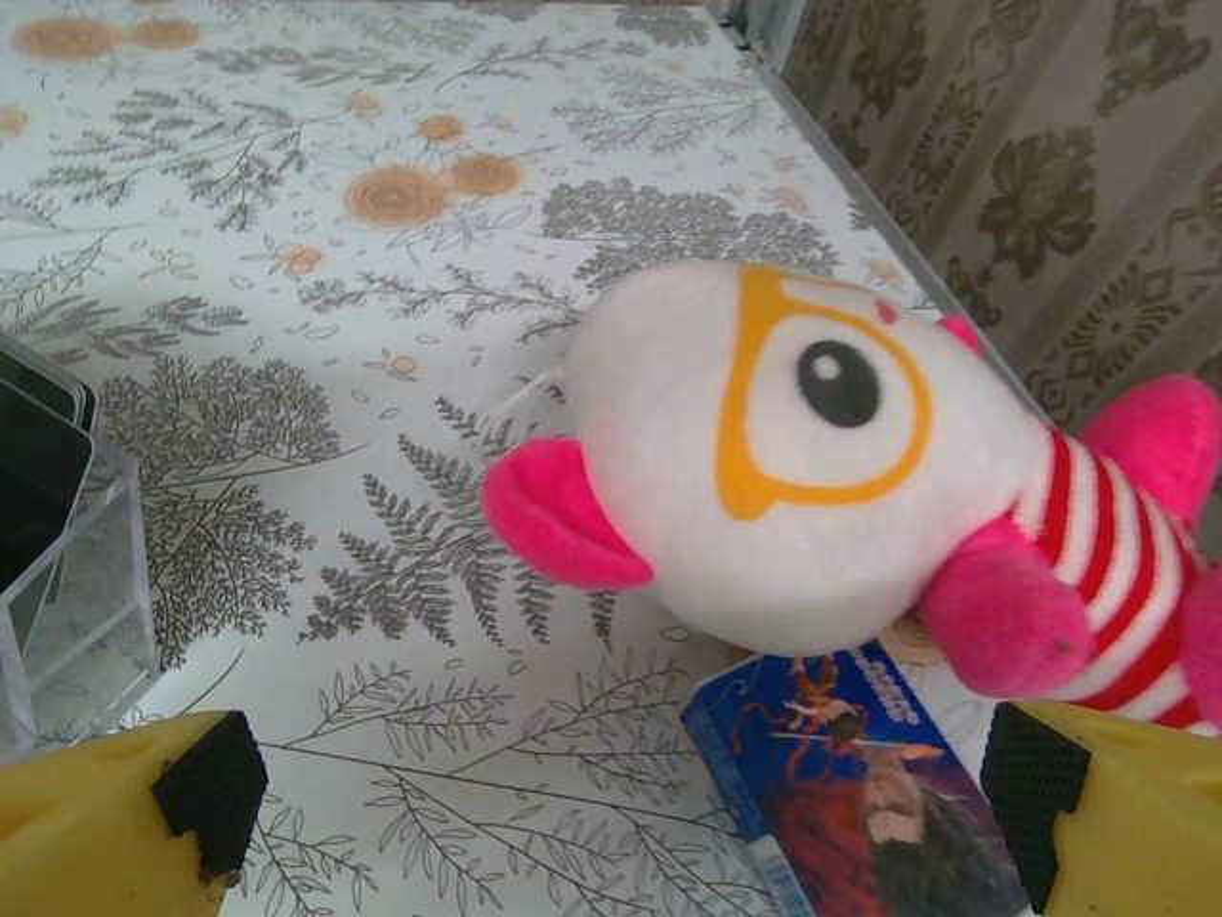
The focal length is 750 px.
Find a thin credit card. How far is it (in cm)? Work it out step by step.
Location: (862, 812)
Edge pixels: (752, 857), (953, 754)
Span in the image = √((953 - 752)² + (857 - 754)²) = 226 px
Physical span ≈ 5.4 cm
Depth = focal length × physical span / span in the image = 750 × 5.4 / 226 = 17.9 cm
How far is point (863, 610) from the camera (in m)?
0.158
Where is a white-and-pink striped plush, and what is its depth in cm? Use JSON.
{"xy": [804, 459], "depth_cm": 15.1}
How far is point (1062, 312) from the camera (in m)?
0.338
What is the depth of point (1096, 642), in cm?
17.1
